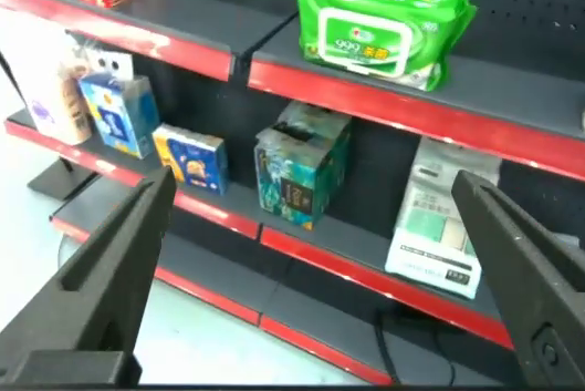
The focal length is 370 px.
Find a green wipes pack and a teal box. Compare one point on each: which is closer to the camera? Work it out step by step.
Green wipes pack: at (382, 34), depth ≈ 42.4 cm
Teal box: at (118, 99), depth ≈ 78.0 cm
Depths: 42.4 < 78.0
Closer to the camera: green wipes pack
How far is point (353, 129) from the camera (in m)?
0.833
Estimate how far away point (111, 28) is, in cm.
57.6
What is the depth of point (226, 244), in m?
1.149
